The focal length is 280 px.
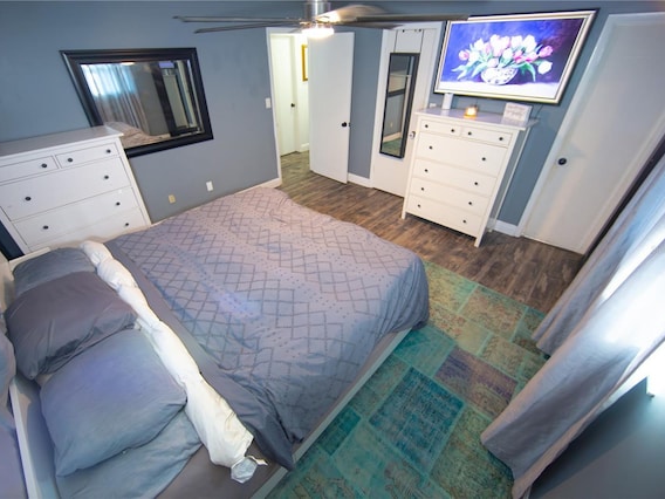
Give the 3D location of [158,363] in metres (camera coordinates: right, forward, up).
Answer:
(-0.72, 1.12, -0.47)

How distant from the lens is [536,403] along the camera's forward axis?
1283 millimetres

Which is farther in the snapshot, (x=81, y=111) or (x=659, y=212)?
(x=81, y=111)

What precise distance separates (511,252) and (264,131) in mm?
3332

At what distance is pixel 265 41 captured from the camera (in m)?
3.35

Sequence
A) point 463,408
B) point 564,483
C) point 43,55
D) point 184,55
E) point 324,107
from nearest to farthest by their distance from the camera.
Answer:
point 564,483, point 463,408, point 43,55, point 184,55, point 324,107

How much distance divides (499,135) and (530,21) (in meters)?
0.93

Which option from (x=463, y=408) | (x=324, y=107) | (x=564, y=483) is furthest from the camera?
(x=324, y=107)

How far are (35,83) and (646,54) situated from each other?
4.71 m

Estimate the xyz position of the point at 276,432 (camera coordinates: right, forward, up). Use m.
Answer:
(-0.23, 1.15, -0.75)

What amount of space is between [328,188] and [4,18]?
11.2 ft

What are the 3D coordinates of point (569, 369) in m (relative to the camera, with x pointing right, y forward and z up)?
(0.94, 1.17, -0.48)

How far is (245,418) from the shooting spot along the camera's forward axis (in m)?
1.06

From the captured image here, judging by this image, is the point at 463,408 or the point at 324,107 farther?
the point at 324,107

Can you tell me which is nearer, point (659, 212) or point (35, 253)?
point (659, 212)

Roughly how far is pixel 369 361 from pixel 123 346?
1249mm

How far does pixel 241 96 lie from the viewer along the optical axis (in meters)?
3.39

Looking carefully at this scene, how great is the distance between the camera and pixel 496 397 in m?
1.77

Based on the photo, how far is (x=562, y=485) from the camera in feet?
3.72

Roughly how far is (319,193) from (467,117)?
2.08 m

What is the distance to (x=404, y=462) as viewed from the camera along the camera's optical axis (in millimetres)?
1487

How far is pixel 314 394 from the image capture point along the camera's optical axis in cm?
127

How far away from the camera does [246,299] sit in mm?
1543
